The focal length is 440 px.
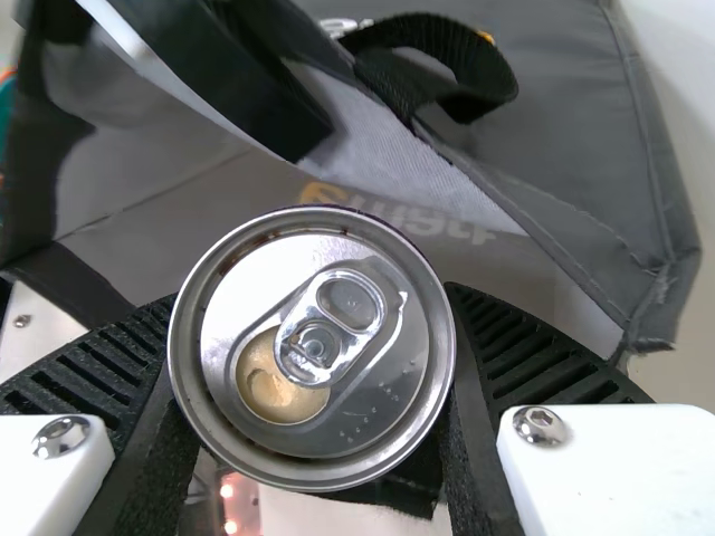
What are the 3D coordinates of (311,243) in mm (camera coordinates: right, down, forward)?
(-9, -5, 88)

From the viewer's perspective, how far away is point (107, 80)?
179 millimetres

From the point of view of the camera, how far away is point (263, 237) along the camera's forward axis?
8.9cm

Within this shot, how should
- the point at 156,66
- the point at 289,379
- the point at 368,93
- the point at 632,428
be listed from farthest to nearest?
the point at 368,93, the point at 156,66, the point at 289,379, the point at 632,428

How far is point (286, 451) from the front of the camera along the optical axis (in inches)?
3.30

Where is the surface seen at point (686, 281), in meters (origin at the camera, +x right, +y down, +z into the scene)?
(0.079, 0.004, 0.104)

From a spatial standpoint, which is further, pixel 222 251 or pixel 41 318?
pixel 41 318

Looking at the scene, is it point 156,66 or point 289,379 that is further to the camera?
point 156,66

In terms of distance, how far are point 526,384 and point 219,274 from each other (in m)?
0.063

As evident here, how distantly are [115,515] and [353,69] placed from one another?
0.511ft

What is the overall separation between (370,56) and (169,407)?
139 millimetres

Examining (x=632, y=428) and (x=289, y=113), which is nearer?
(x=632, y=428)

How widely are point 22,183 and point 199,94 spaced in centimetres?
8.3

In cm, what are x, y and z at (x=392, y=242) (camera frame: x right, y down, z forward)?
(0.7, -0.5, 8.9)

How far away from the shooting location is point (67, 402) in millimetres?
76

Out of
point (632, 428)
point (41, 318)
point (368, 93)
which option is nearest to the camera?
point (632, 428)

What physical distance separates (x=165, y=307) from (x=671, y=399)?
0.304 metres

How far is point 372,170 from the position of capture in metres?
0.188

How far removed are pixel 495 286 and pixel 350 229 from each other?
0.263 m

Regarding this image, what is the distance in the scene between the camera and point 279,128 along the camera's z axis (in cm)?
16.4

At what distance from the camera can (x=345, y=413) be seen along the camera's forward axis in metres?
0.085

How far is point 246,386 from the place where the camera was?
8.5cm

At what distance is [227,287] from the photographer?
0.288ft
